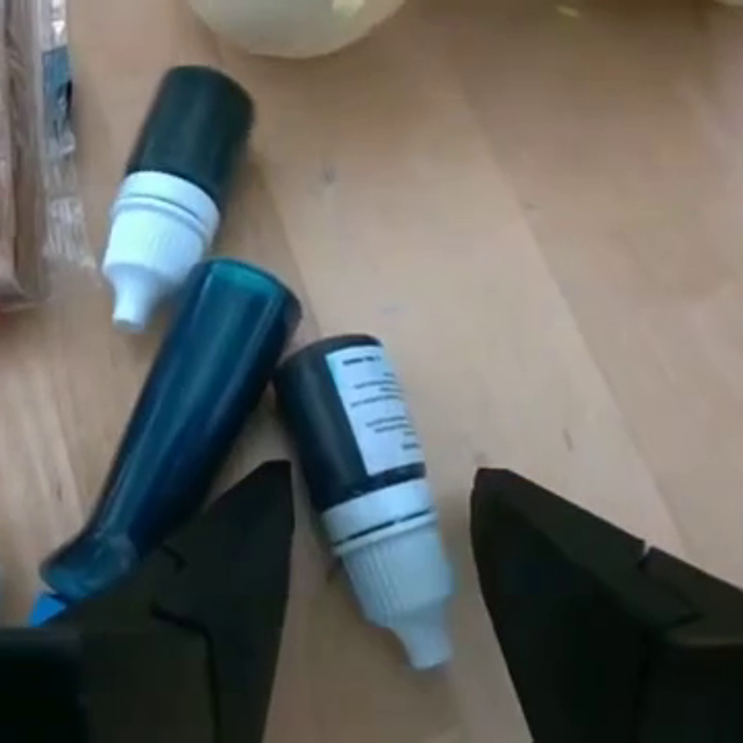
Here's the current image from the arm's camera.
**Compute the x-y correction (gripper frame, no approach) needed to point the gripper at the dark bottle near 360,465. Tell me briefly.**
You'd go 4 mm to the left and 10 mm up.

